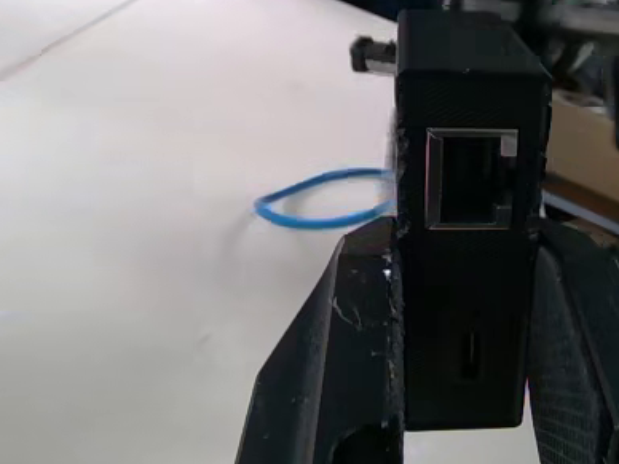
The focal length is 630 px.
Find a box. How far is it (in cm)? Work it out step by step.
Position in the image: (466, 279)
Opposite edges: (398, 222), (536, 222)
Span in pixels = 536 − 398 = 138 px
Actual span ≈ 2.0 cm
Distance from the camera = focal length × actual span ÷ span in pixels = 630 × 2.0 ÷ 138 = 9.1 cm
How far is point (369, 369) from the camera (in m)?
0.064
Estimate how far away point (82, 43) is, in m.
0.447
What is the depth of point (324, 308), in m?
0.073
